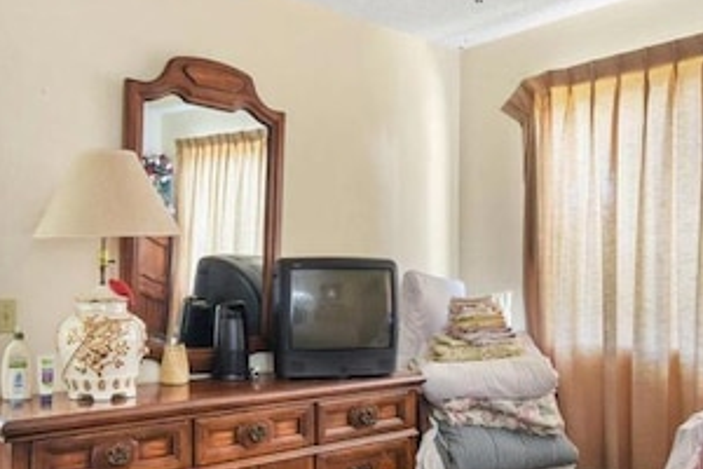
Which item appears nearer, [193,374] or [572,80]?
[193,374]

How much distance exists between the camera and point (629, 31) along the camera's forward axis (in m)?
3.16

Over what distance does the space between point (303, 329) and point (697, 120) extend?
1786mm

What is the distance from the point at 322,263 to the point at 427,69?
1472mm

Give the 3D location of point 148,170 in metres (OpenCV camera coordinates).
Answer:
(-0.77, -0.24, 2.49)

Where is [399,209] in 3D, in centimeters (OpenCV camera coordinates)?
(23, -11, 348)

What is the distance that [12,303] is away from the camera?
215cm

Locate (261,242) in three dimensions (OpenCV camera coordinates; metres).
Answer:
(-0.40, 0.04, 2.86)

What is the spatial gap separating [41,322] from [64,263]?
220mm

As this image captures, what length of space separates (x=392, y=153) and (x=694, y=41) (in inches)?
53.3

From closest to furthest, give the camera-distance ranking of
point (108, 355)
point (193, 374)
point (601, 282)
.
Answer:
point (108, 355), point (193, 374), point (601, 282)

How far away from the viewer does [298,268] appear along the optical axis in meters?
2.67

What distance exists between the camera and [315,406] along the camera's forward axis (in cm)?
242

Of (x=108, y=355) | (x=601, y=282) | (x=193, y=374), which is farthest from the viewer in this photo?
(x=601, y=282)

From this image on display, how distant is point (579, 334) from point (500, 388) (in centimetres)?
56

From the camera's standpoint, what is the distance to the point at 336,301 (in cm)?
274

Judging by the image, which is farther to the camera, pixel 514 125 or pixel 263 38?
pixel 514 125

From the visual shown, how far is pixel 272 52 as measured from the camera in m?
2.99

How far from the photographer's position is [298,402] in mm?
2366

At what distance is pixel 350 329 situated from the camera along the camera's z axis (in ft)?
9.04

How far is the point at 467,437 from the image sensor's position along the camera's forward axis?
2.70 m

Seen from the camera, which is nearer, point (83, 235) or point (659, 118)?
point (83, 235)

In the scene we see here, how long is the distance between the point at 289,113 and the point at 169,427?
156 cm
